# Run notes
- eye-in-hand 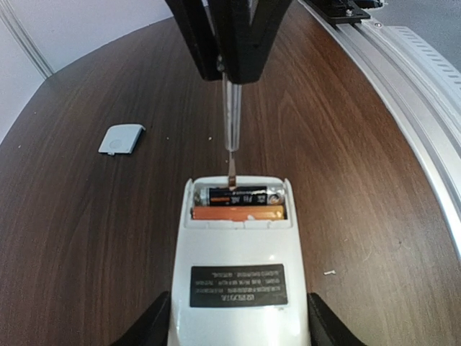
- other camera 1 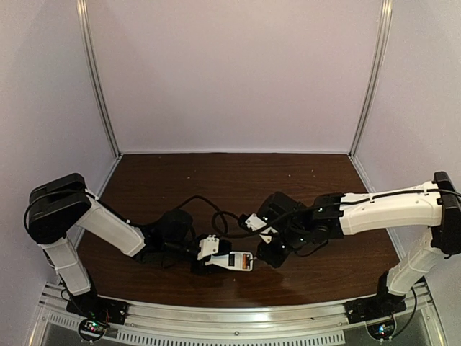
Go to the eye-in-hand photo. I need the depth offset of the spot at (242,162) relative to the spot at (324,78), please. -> -1.4 inches
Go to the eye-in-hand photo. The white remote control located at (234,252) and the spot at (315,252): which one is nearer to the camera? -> The white remote control located at (234,252)
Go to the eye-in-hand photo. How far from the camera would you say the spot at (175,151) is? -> 7.8 inches
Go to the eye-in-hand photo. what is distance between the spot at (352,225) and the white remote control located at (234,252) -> 3.1 inches
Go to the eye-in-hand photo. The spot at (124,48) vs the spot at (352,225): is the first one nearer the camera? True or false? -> False
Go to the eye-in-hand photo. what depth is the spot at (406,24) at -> 9.8 inches
